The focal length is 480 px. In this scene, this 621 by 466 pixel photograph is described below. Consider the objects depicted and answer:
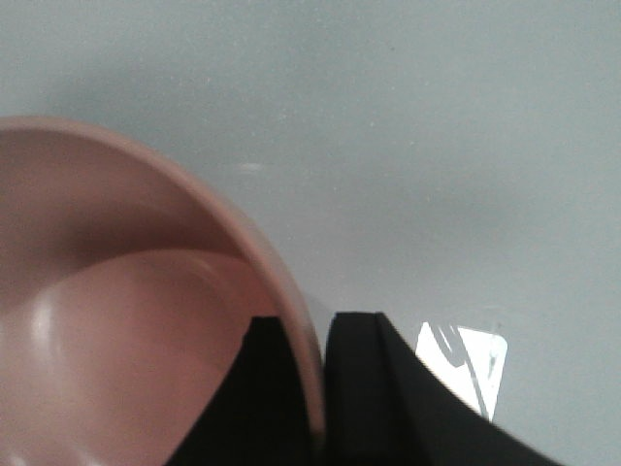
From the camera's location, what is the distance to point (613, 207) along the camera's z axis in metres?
0.179

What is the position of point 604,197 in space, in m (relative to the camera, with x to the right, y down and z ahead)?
(0.110, -0.009, 0.179)

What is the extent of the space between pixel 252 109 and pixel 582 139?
125 millimetres

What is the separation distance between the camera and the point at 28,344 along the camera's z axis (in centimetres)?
15.2

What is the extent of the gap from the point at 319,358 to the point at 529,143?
0.125 m

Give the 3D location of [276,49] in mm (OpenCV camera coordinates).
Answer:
(-12, -68, 190)

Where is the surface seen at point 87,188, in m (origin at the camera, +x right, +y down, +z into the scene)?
(-0.063, -0.009, 0.138)

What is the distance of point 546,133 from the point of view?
0.180 metres

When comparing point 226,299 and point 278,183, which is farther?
point 278,183

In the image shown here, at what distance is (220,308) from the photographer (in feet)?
0.511

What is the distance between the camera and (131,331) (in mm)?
155

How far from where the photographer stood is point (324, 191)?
0.190 metres

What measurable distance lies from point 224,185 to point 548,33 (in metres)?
0.135

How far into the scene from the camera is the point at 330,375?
0.095 metres

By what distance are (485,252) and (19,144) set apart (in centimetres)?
15.8

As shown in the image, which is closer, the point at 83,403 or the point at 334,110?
the point at 83,403

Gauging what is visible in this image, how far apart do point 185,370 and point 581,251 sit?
14.9 centimetres

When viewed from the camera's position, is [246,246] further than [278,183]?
No

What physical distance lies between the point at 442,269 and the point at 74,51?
175 millimetres

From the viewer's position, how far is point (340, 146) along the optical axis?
0.188m

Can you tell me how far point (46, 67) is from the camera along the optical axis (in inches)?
7.98
